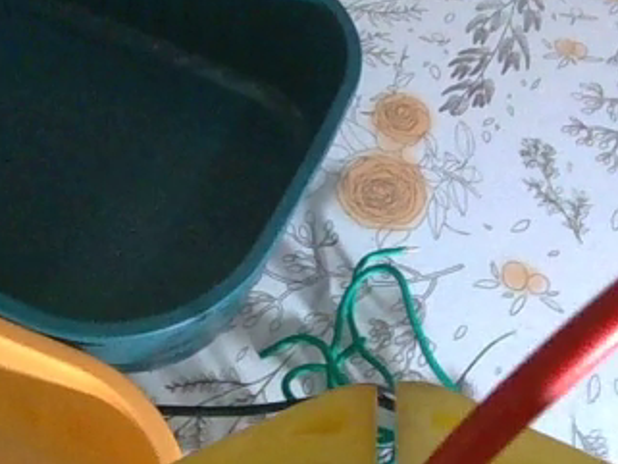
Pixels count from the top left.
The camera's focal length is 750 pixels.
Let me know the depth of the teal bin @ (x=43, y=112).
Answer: 317 millimeters
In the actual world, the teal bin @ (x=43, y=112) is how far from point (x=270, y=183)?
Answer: 99 millimeters
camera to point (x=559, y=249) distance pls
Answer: 311 millimeters
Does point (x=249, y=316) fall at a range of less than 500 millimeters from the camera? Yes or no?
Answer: yes
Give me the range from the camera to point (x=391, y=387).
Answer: 275 millimeters
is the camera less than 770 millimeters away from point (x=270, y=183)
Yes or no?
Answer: yes
